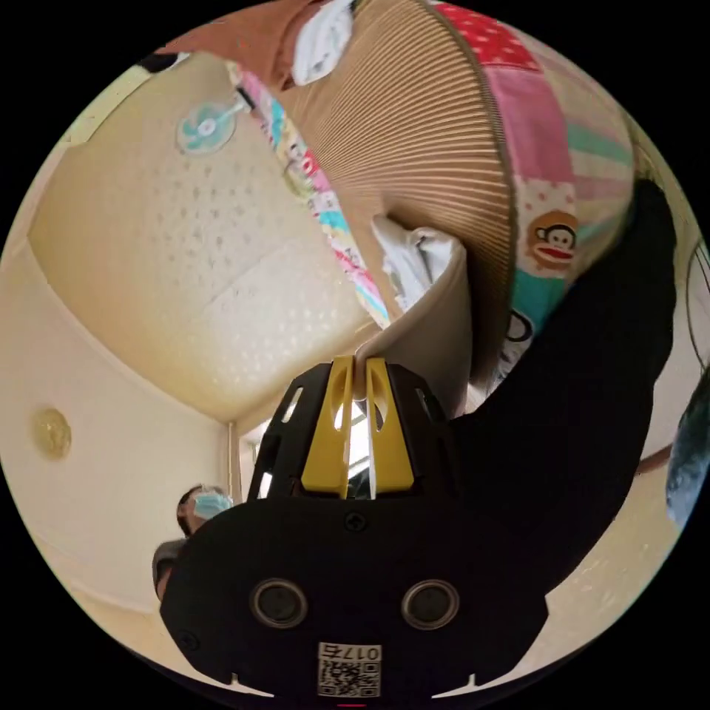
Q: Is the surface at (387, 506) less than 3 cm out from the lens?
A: no
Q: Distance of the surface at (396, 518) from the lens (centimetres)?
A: I'd estimate 4.5 cm.
